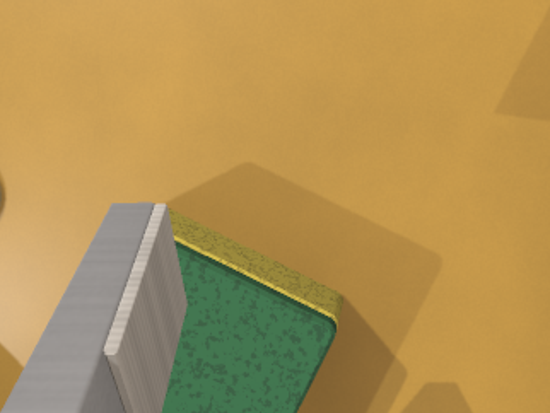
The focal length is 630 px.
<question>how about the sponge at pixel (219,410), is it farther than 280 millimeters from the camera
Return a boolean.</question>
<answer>False</answer>
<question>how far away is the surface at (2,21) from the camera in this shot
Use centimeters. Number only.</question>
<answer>18.6</answer>
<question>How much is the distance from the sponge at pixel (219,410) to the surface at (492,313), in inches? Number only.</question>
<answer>3.1</answer>
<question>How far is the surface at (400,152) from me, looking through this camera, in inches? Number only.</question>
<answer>6.7</answer>
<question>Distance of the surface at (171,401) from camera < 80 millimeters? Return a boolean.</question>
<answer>False</answer>
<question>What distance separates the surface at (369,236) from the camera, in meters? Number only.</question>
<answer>0.176</answer>
